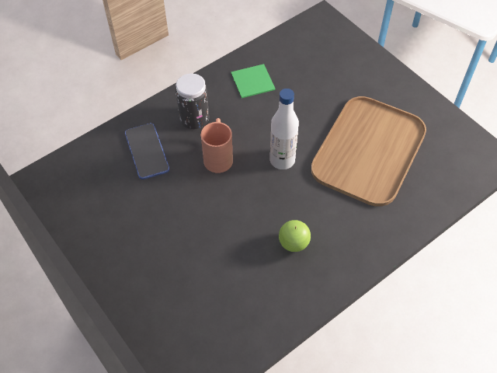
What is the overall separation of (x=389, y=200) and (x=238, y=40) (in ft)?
5.581

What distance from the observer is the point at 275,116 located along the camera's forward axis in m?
1.408

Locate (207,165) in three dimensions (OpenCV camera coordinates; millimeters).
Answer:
(-95, -48, 1514)

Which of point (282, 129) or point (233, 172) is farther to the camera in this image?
point (233, 172)

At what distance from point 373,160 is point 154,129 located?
530mm

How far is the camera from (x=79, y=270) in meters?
1.385

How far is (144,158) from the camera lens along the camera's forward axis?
5.040 feet

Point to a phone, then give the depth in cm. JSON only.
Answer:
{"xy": [147, 151], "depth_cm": 154.7}

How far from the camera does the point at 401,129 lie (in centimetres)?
158.7

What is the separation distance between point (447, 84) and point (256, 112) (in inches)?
58.45

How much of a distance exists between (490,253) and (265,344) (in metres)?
1.368

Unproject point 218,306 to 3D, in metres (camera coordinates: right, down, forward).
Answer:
(-0.061, 0.246, 1.340)

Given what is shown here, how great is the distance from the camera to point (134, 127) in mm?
1586

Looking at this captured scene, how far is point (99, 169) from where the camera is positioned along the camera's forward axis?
5.014ft

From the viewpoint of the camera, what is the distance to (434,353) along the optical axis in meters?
2.167

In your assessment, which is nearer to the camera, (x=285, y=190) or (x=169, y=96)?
(x=285, y=190)

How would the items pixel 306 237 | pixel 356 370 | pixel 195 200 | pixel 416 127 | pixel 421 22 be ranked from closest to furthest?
pixel 306 237 → pixel 195 200 → pixel 416 127 → pixel 356 370 → pixel 421 22

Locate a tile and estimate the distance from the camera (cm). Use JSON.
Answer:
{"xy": [252, 81], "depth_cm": 167.3}

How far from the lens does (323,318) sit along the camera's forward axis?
4.344 feet
